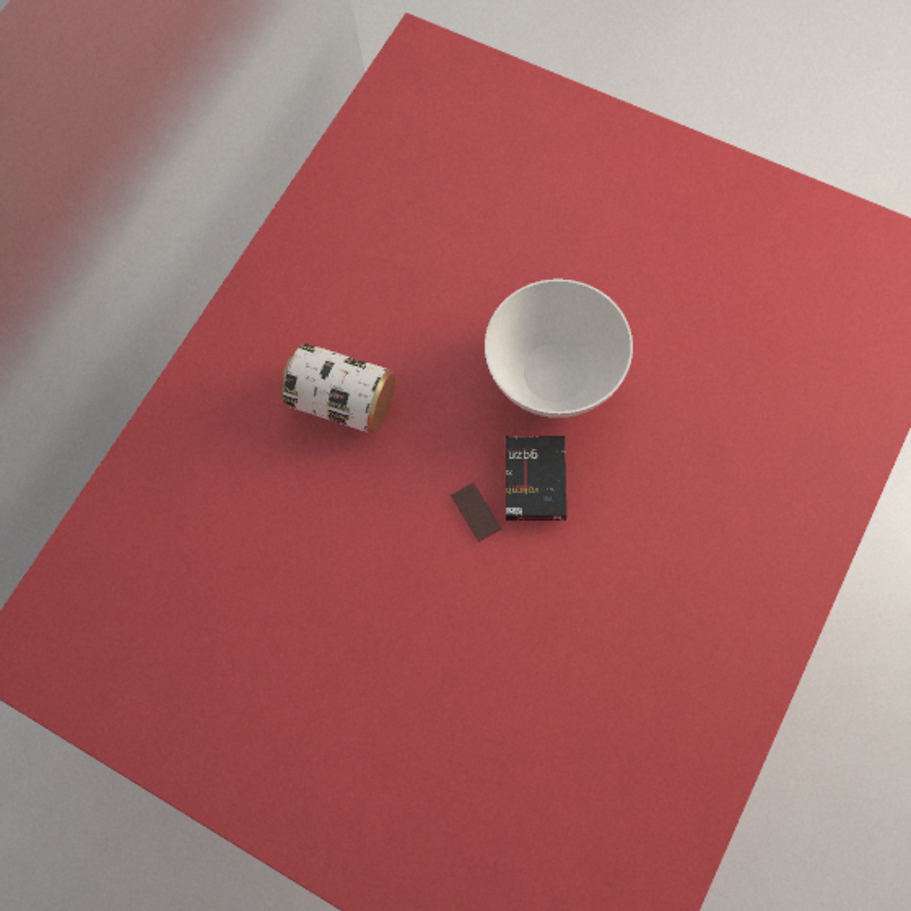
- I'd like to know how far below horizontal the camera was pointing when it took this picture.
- 71 deg
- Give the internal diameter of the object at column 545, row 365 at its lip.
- 15 cm
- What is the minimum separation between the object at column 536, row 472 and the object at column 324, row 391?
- 14 cm
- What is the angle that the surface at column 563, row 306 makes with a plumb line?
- 29 deg
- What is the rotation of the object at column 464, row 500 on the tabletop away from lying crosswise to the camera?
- 60 deg
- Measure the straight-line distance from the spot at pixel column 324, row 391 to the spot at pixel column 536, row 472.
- 25 cm
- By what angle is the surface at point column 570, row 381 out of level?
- 0 deg
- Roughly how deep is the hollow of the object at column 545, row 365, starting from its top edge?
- 7 cm
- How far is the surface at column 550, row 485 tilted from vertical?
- 90 deg
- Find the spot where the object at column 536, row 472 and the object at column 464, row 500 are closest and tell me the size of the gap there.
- 1 cm
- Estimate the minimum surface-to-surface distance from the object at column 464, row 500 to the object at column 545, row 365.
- 10 cm
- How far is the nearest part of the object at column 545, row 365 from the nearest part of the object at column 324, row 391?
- 11 cm
